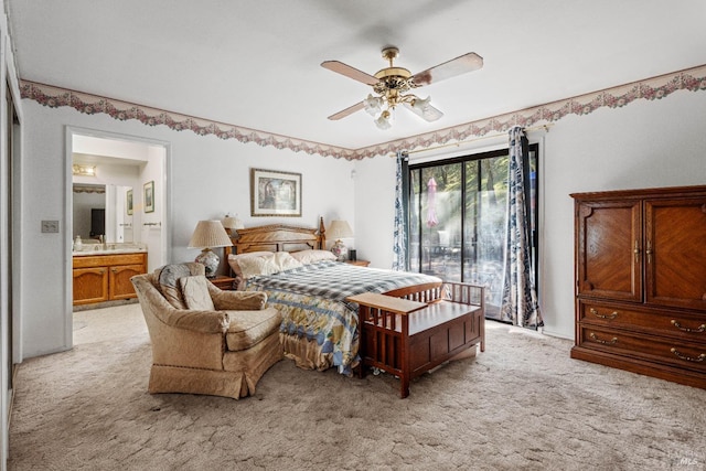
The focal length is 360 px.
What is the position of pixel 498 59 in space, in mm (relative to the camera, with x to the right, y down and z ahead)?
(1223, -1488, 3039)

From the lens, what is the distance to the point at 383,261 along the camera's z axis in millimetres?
5980

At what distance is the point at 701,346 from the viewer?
110 inches

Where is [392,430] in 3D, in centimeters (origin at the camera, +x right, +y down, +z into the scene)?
(24, 121, 224)

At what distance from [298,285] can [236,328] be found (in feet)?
3.33

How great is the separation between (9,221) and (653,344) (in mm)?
5375

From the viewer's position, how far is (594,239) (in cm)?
332

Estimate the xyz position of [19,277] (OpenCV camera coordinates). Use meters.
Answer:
(-3.13, 0.39, 3.38)

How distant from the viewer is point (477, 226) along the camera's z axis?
489 cm

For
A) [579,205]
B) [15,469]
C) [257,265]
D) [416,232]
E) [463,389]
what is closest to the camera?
[15,469]

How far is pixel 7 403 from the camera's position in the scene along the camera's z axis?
2.23 metres

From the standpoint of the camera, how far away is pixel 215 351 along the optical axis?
263 centimetres

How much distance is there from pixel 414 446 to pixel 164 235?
371 cm

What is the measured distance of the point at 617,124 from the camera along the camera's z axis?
12.0 ft

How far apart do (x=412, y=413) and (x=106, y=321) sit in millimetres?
4254

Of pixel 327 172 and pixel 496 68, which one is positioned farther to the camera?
pixel 327 172

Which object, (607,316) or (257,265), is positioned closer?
(607,316)

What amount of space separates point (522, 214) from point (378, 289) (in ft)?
6.66

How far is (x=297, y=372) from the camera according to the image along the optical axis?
3104 millimetres

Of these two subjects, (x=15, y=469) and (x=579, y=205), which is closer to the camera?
(x=15, y=469)

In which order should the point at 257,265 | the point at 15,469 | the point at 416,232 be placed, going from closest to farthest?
the point at 15,469 → the point at 257,265 → the point at 416,232

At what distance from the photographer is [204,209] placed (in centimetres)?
465

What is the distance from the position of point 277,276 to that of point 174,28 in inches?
101
